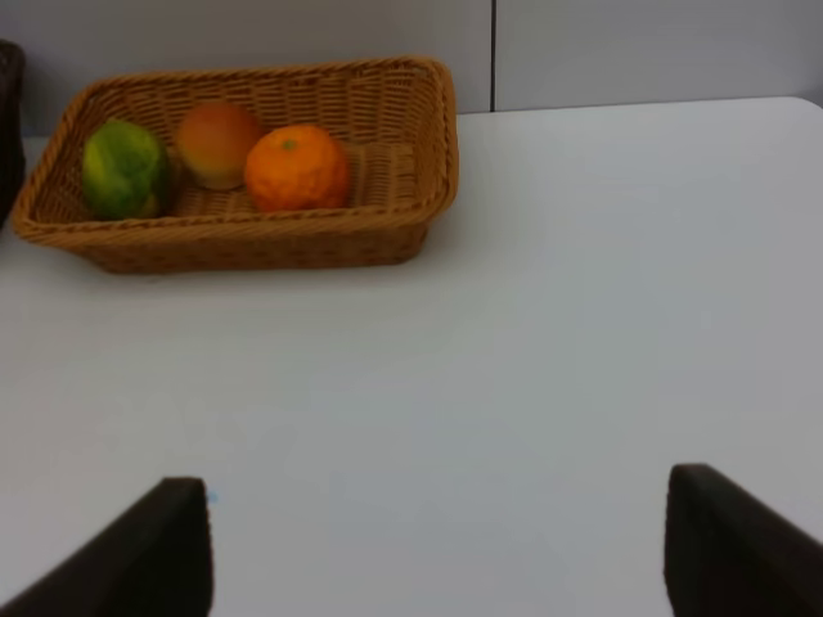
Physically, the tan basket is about 29.8 cm in length.
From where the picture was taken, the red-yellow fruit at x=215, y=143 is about 58.9 cm away.
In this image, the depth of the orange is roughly 53.5 cm.
